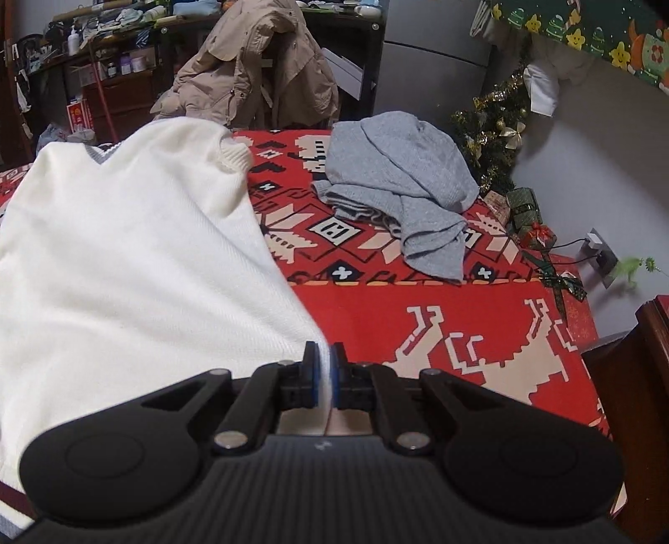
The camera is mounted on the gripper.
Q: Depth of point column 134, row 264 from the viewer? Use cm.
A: 19.4 cm
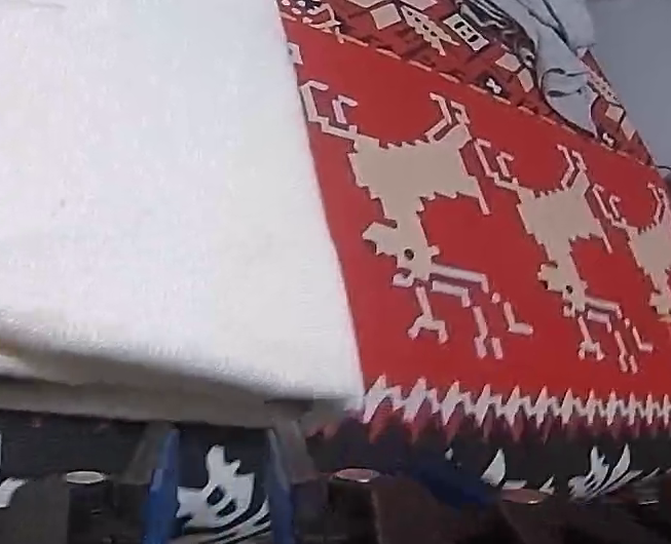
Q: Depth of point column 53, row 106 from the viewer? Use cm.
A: 19.8 cm
